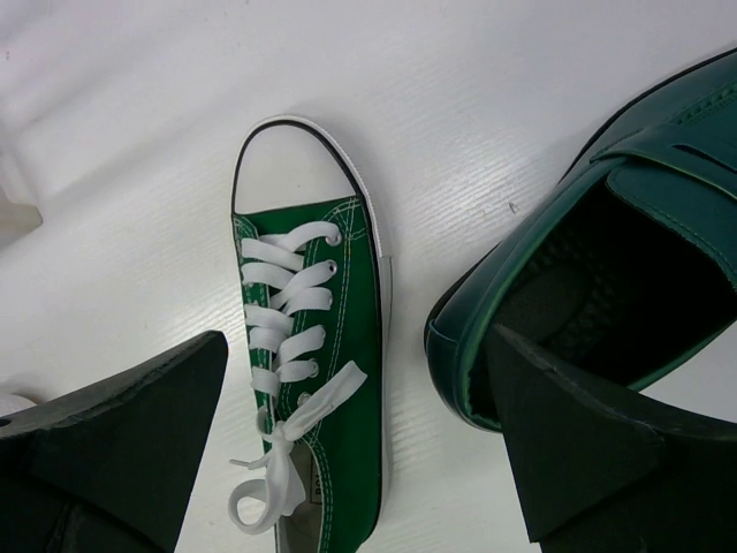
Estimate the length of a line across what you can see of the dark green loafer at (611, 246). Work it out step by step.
Physical size: about 8.7 cm
Opposite edges: (553, 192), (710, 340)
Apparent size = sqrt((710 - 553)^2 + (340 - 192)^2) = 216 px
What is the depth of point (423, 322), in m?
0.28
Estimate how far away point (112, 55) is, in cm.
30.7
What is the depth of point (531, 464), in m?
0.11
